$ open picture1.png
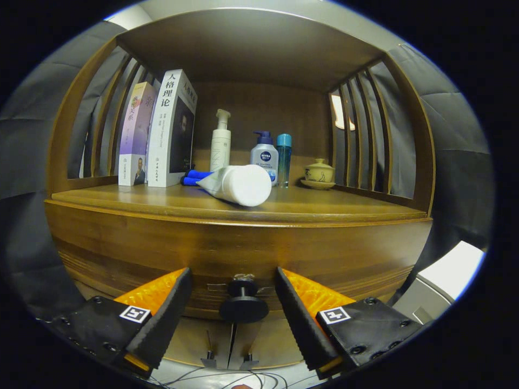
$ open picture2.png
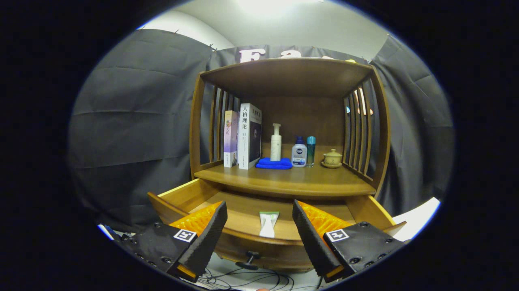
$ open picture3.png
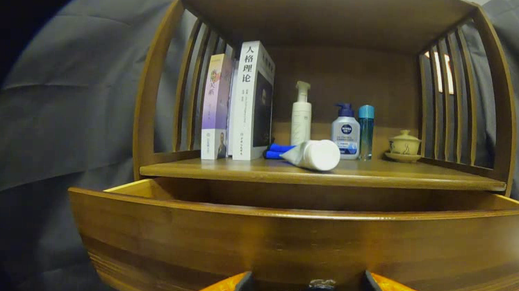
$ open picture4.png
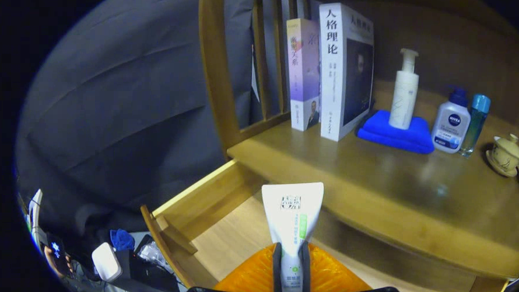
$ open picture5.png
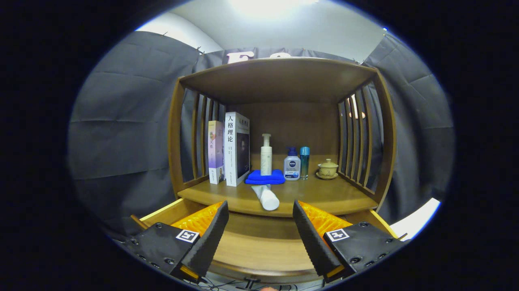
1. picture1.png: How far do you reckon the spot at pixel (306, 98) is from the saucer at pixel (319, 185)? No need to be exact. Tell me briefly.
Looks like 34 centimeters.
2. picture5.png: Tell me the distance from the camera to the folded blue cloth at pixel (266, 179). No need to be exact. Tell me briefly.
Estimated at 44 centimeters.
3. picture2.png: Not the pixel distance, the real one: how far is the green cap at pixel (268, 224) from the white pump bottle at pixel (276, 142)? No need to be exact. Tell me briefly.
Around 36 centimeters, point to point.
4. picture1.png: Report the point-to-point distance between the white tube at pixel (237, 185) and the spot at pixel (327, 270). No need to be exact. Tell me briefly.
Around 13 centimeters.
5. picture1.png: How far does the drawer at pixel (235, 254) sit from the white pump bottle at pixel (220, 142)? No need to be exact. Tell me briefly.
Estimated: 30 centimeters.
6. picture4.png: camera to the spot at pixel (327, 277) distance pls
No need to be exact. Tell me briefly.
Roughly 7 centimeters from the viewpoint.
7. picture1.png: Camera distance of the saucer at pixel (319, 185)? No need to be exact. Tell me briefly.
It's 40 centimeters away.
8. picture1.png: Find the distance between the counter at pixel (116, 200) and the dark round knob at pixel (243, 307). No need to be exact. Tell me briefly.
Just about 15 centimeters.
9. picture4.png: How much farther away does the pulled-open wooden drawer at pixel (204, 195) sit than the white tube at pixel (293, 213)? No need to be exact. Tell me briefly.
13 centimeters.
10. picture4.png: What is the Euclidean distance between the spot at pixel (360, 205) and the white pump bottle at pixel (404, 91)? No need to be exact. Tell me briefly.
Approximately 25 centimeters.
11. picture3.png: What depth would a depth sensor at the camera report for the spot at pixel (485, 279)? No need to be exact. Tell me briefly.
Looks like 8 centimeters.
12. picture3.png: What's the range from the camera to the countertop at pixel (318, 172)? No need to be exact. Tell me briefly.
Roughly 25 centimeters.
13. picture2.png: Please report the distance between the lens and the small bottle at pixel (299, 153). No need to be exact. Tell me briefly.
Depth: 51 centimeters.
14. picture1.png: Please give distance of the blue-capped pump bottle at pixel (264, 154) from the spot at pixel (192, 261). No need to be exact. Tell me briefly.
29 centimeters
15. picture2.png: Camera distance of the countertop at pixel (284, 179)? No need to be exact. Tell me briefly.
Roughly 36 centimeters from the viewpoint.
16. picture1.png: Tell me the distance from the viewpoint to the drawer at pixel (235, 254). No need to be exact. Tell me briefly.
Close to 13 centimeters.
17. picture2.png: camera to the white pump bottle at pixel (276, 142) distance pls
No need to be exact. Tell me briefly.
Its depth is about 54 centimeters.
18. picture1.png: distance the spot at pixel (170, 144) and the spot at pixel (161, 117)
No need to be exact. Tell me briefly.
My estimate is 6 centimeters.
